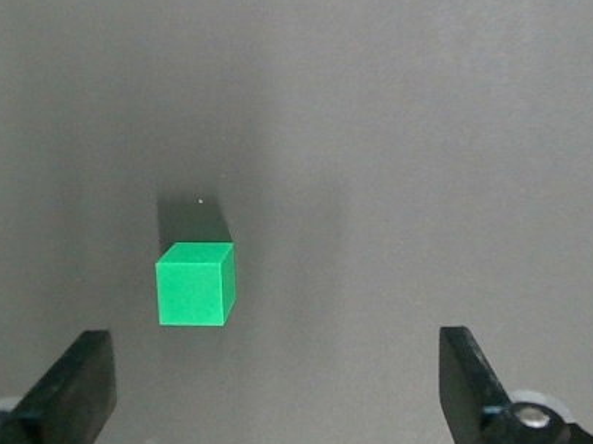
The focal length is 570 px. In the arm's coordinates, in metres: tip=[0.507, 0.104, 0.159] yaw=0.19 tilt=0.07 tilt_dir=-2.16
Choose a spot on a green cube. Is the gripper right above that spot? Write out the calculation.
Green cube: at (194, 270)
Spot straight below the gripper: (311, 219)
Offset right in the image ≈ -0.059 m
Offset up in the image ≈ -0.016 m
Image right, in the arm's axes = (cos(yaw), sin(yaw)) = (cos(0.19), sin(0.19)) = (0.982, 0.189)
Image up, in the arm's axes = (-sin(yaw), cos(yaw)) = (-0.189, 0.982)
Move = offset right * image right + offset up * image up = -0.059 * (0.982, 0.189) + (-0.016) * (-0.189, 0.982) = (-0.055, -0.027) m
Goal = tip + move = (0.507, 0.104) + (-0.055, -0.027) = (0.452, 0.077) m
Distance to move = sqrt((-0.055)^2 + (-0.027)^2) = 0.061 m
Lined up (within 0.02 m)? 0.061 >= 0.02, so no
